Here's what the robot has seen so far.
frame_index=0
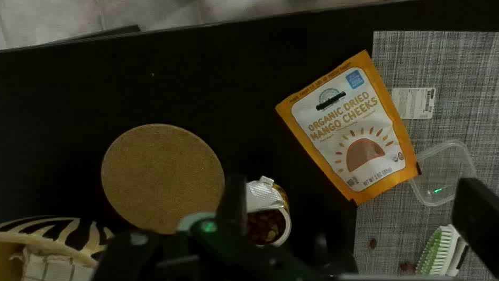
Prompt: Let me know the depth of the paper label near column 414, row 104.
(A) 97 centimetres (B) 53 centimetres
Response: (B)

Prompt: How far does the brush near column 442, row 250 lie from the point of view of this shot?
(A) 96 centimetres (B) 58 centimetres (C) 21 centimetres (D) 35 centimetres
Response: (B)

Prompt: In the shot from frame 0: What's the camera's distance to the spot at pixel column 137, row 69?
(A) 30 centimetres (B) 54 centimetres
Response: (B)

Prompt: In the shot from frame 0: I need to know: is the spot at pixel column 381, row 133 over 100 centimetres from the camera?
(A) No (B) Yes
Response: (A)

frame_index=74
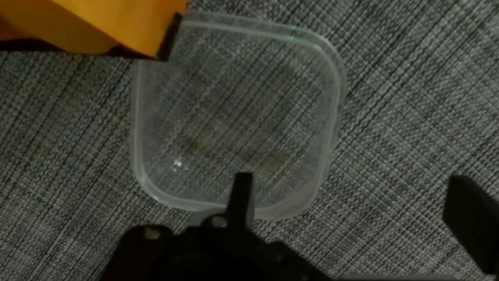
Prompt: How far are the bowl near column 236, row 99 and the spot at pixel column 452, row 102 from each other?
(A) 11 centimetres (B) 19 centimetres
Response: (A)

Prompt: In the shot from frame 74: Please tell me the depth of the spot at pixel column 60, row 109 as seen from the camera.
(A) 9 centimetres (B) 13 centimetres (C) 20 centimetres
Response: (C)

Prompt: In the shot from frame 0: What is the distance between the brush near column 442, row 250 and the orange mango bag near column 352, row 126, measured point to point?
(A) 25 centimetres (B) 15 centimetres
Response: (A)

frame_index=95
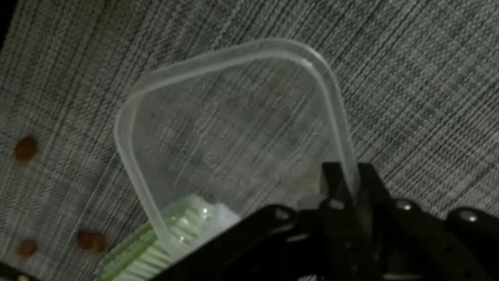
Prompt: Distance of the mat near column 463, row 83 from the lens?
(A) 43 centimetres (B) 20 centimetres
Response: (B)

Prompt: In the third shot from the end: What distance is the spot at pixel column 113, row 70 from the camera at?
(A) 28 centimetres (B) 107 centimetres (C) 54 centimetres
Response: (C)

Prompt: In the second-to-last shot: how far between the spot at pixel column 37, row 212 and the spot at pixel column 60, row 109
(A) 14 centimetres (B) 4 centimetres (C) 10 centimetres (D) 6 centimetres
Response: (D)

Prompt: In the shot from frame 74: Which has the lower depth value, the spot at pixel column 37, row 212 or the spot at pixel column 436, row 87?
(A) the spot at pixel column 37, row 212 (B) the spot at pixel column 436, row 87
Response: (B)

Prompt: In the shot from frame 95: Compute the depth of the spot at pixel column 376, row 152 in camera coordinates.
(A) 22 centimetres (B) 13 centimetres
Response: (A)

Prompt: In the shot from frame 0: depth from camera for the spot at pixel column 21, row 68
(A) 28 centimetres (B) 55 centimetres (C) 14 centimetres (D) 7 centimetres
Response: (B)

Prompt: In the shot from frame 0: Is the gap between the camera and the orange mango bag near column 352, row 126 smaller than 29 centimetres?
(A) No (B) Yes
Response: (A)

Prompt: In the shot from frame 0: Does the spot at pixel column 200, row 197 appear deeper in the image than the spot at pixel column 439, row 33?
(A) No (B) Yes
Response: (B)

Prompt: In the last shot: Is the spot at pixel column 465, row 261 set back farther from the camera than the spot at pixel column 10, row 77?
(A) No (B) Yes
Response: (A)

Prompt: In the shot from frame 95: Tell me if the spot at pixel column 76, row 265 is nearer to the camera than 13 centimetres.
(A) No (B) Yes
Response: (A)

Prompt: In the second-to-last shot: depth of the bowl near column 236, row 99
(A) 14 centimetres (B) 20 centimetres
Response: (B)

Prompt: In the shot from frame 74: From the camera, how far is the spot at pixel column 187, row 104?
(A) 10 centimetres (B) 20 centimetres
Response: (B)

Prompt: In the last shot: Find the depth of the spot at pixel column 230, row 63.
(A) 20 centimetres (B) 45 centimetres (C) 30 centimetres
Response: (A)

